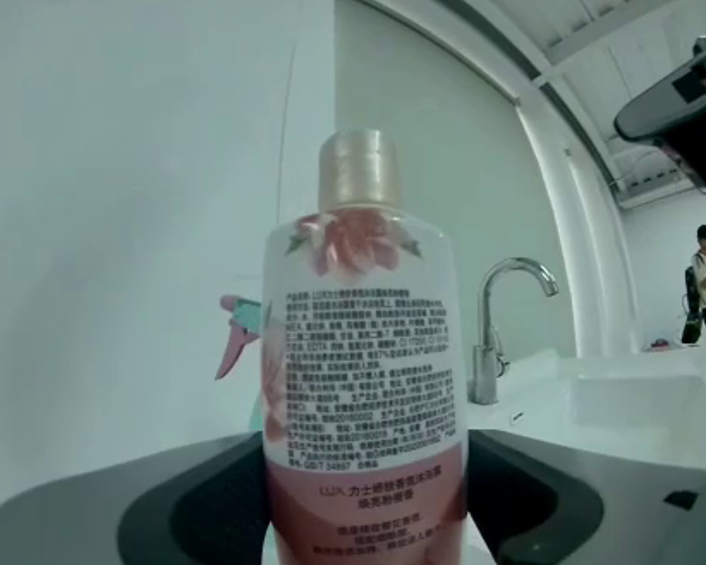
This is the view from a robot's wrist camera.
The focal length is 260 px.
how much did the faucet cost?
can't tell from the photo
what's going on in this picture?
a gripper is holding a white and pink bottle with chinese text on it, with a sink and a curved metal faucet behind it.
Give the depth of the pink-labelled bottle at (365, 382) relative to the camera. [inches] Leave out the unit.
2.3
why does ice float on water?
water expands as it freezes, so ice is less dense than liquid water.
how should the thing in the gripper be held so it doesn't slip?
firmly around the middle, kept upright
